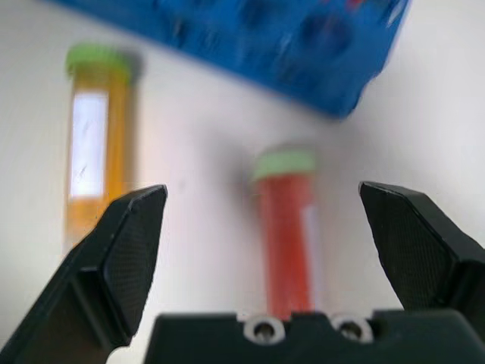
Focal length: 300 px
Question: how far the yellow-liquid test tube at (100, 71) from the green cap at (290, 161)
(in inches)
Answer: 4.4 in

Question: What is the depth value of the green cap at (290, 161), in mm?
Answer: 159 mm

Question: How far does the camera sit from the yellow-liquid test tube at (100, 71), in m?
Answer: 0.157 m

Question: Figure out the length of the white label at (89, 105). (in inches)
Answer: 2.1 in

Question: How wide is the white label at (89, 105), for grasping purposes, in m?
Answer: 0.016 m

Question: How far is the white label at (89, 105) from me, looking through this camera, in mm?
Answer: 151 mm

